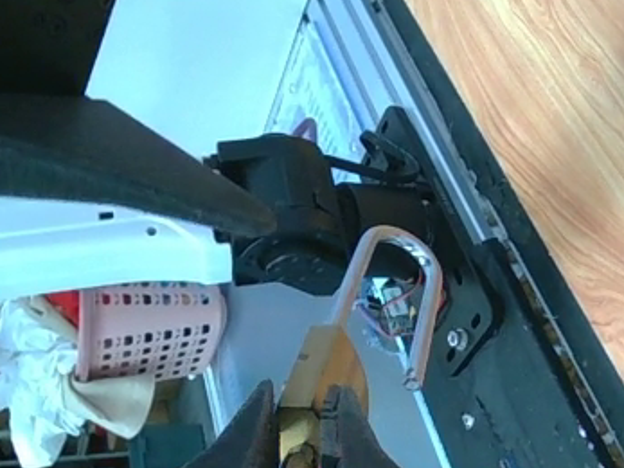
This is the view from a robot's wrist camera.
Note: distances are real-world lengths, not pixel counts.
- What distance is there between point (301, 279) and point (347, 98)? No need to be exact. Answer in a sentence.
- I get 0.24 m.
- How far back from the lens is point (425, 108)? No need to be exact. Answer in a sentence.
- That's 0.55 m.
- How far is point (502, 312) from where the picture was taken? No need to be exact. Tell me briefly.
- Looks like 0.45 m.
- does point (430, 18) sit closer to the lens than point (301, 279) does
- no
- What's the range from the camera to point (347, 98)? No need to be exact. Tell me briefly.
- Somewhere near 0.66 m.
- Next: point (567, 306) or point (184, 4), which is closer to the camera? Answer in a sentence.
- Pretty sure it's point (567, 306).
- What's the 3D distance point (184, 4) to point (425, 108)? No need to be exact. Answer in a sentence.
- They're about 0.28 m apart.
- Point (567, 306) from point (502, 312), distance? No need to be exact. Tell me briefly.
- approx 0.05 m
